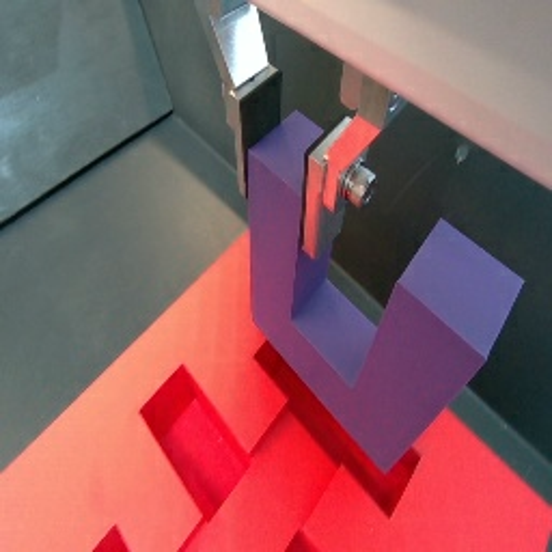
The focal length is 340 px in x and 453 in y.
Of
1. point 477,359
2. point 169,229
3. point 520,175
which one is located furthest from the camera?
point 169,229

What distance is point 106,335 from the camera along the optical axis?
0.940ft

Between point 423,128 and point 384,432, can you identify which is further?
point 423,128

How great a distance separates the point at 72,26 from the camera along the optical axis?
1.224ft

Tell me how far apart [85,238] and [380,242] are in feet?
0.930

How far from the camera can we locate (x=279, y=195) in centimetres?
13.5

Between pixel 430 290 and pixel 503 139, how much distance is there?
5.1cm

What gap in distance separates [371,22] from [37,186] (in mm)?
391

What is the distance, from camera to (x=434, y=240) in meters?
0.117

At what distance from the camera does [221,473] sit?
0.229m

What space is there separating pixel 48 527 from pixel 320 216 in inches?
7.25

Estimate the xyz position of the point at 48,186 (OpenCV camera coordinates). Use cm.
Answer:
(-23.8, -7.2, 35.9)

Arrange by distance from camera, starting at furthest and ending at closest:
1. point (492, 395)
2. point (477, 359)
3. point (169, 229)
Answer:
point (169, 229) > point (492, 395) > point (477, 359)

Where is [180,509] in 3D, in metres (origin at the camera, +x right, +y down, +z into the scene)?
(-0.048, 0.094, 0.179)

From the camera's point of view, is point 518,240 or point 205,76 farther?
point 205,76

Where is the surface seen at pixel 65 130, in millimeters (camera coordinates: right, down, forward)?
(-226, -120, 368)

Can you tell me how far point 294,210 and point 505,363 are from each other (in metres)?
0.206

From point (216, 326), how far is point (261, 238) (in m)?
0.088

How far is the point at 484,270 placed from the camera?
11.2 cm

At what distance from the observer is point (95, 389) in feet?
0.686

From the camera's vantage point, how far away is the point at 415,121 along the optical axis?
23.7 cm

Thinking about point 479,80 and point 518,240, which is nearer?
point 479,80

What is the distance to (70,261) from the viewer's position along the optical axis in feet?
1.058
